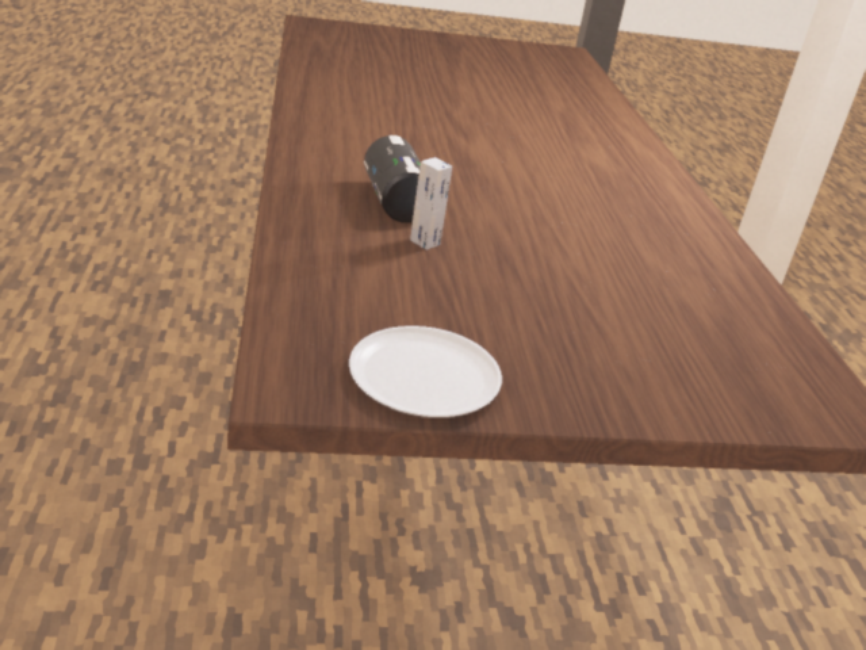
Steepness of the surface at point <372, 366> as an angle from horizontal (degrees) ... 1
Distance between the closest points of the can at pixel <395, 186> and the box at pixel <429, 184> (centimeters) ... 3.0
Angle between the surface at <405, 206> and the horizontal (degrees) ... 90
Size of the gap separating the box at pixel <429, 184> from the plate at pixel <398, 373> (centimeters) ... 18.2
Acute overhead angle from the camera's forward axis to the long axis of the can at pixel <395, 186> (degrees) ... 19
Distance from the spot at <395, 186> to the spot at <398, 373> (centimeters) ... 31.3
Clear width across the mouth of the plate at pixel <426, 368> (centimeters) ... 13.5
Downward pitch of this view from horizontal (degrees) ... 32
